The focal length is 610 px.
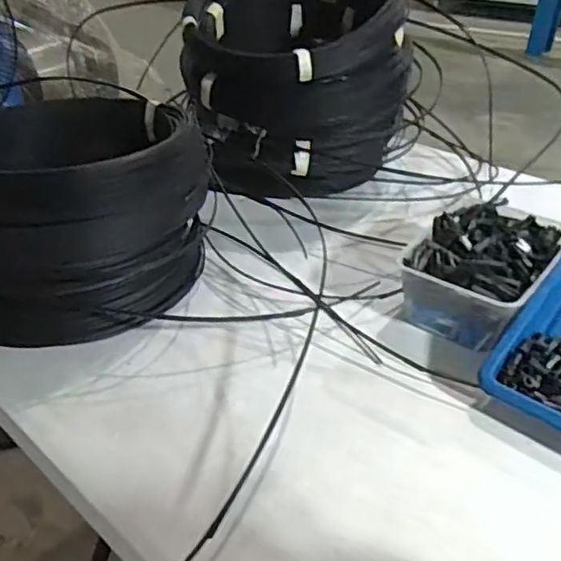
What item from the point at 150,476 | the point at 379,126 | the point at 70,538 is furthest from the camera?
the point at 70,538

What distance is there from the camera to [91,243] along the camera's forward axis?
562 millimetres

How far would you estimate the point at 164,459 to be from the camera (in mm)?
482

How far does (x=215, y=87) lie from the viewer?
2.530ft

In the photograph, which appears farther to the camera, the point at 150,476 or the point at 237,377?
the point at 237,377

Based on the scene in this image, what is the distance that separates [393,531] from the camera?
0.444 m

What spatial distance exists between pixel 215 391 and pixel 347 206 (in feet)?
1.247

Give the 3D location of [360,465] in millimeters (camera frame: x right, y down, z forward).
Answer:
(61, 146, 492)

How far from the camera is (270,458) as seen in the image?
19.40 inches

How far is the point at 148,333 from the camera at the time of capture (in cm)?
61.0

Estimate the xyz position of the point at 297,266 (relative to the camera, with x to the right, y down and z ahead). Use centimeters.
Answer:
(1.6, -1.5, 70.8)

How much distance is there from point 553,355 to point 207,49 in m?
0.504

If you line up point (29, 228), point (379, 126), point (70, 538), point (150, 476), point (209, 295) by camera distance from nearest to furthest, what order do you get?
1. point (150, 476)
2. point (29, 228)
3. point (209, 295)
4. point (379, 126)
5. point (70, 538)

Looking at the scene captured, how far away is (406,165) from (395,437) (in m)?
0.504

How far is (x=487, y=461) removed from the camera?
1.653 ft

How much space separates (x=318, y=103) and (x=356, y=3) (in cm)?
25.3

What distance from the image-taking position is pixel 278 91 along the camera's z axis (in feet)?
2.402

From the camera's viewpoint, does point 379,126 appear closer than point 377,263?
No

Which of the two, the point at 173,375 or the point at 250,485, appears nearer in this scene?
the point at 250,485

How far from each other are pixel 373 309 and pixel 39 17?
1.142 metres

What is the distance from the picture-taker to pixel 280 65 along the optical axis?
2.327 feet

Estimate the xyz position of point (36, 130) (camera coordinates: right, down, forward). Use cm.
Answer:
(-28.7, -17.6, 68.9)

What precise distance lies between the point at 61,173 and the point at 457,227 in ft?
1.282
